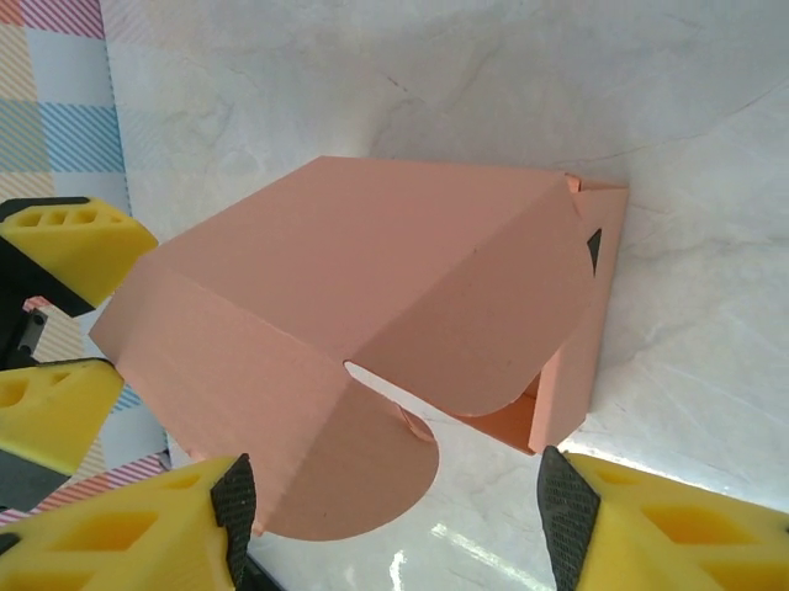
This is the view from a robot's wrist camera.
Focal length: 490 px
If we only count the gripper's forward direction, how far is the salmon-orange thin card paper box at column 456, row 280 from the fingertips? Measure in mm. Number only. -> 44
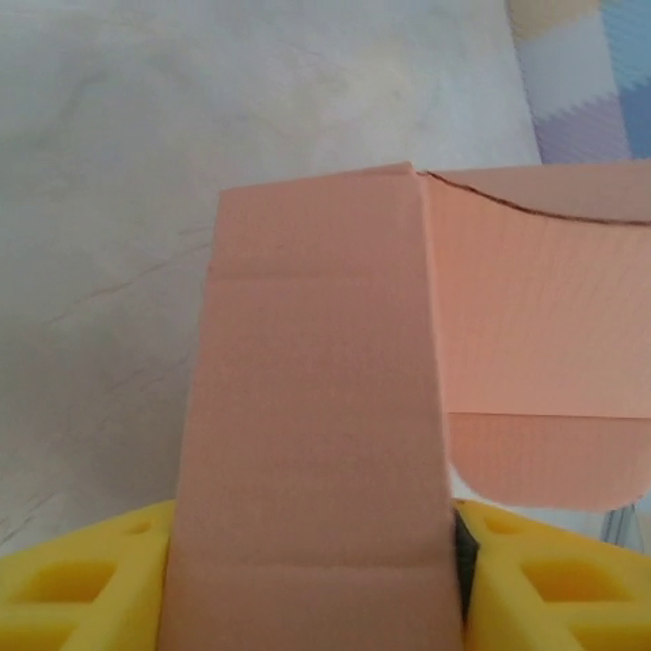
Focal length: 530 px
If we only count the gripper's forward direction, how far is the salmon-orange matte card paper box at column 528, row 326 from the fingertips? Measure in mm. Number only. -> 56
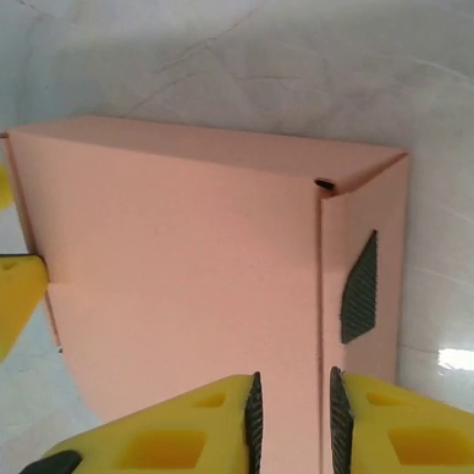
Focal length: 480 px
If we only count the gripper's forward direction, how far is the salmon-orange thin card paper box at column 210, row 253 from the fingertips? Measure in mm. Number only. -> 51
